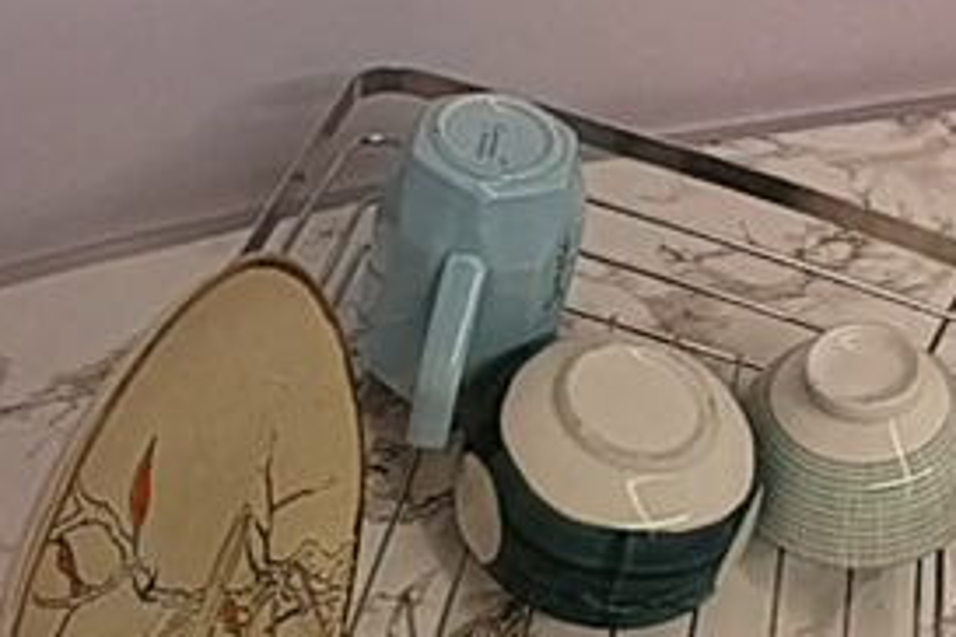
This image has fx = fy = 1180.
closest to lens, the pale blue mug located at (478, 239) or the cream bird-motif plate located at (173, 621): the cream bird-motif plate
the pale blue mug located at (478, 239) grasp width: 75 mm
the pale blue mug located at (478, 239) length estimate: 128 mm
